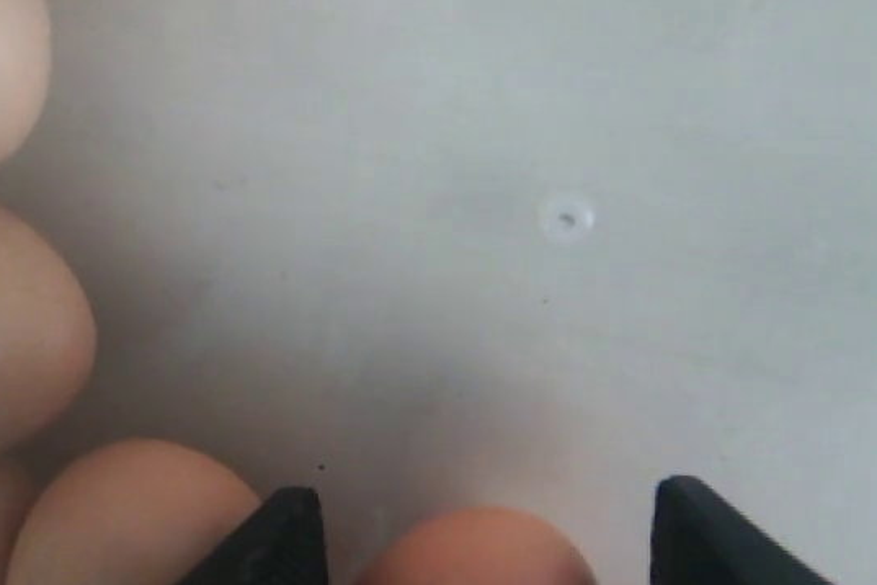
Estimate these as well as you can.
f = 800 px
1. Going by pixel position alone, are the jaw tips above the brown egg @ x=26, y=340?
No.
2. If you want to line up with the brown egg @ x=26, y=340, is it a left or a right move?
Left.
